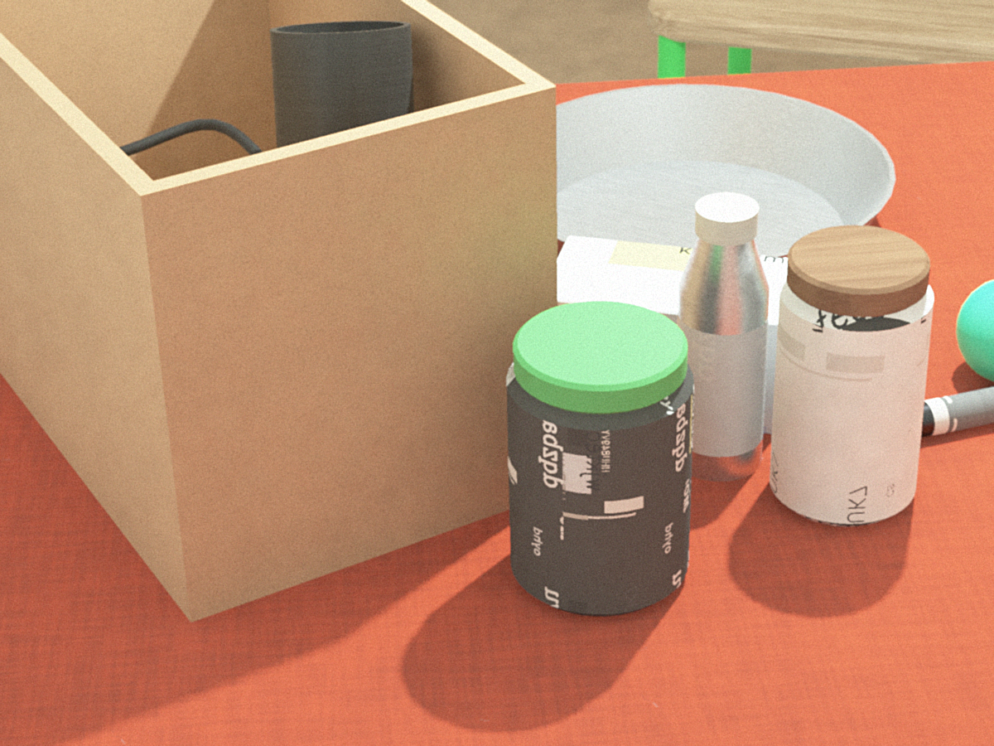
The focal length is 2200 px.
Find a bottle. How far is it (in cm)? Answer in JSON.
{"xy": [726, 337], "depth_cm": 106.0}
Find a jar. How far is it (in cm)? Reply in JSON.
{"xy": [851, 375], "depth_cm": 101.7}
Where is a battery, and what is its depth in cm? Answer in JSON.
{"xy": [957, 412], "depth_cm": 112.7}
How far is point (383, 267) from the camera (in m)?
0.980
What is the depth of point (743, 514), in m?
1.079
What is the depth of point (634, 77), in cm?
319.0
